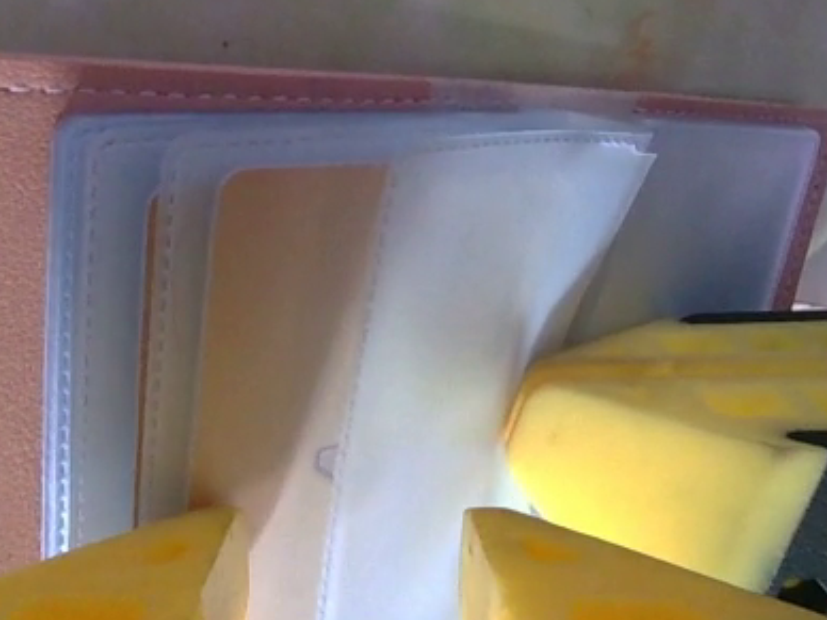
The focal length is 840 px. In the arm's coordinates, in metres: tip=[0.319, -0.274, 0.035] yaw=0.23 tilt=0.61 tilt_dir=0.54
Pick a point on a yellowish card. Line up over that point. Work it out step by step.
Yellowish card: pixel (280, 344)
Going straight down, the gripper lands at: (290, 438)
Gap right in the picture ≈ -0.002 m
Gap up in the picture ≈ 0.014 m
Picture right, in the arm's axes = (cos(yaw), sin(yaw)) = (cos(0.23), sin(0.23)) = (0.974, 0.228)
Picture up, in the arm's axes = (-sin(yaw), cos(yaw)) = (-0.228, 0.974)
Move = gap right × picture right + gap up × picture up = -0.002 × (0.974, 0.228) + 0.014 × (-0.228, 0.974) = (-0.005, 0.013) m
Goal = tip + move = (0.319, -0.274) + (-0.005, 0.013) = (0.314, -0.261) m
Length of the move = √((-0.005)² + 0.013²) = 0.014 m
Lined up to begin with (within 0.02 m)? 0.014 < 0.02, so yes
